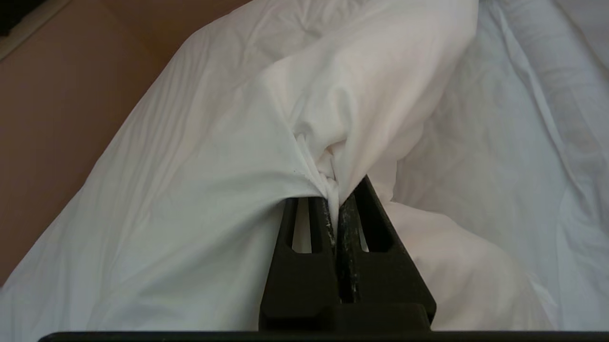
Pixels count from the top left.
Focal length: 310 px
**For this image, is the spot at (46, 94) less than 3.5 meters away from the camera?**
yes

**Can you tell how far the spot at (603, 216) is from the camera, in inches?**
16 inches from the camera.

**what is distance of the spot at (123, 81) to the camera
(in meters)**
Maybe 2.49 meters.

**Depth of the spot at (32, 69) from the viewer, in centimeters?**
Looks like 198 centimeters.

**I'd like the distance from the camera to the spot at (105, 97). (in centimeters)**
Looks like 235 centimeters.

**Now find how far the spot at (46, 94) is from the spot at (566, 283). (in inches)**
Looks like 106 inches.

